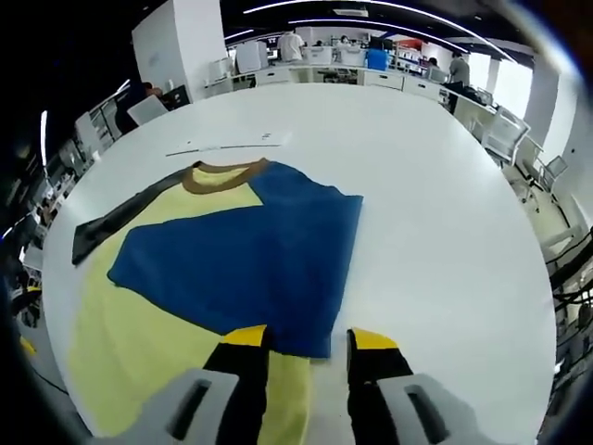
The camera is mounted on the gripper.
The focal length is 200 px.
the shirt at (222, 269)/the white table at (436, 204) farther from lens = white table
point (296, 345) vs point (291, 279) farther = point (291, 279)
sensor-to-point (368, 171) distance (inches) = 9.1
